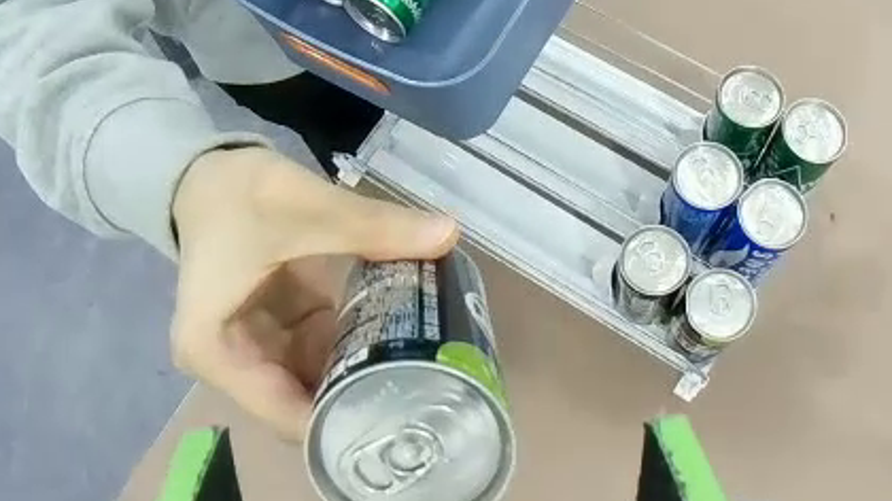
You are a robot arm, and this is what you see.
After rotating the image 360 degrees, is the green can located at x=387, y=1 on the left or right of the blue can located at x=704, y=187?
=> left
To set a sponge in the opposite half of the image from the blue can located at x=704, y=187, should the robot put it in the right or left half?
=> left
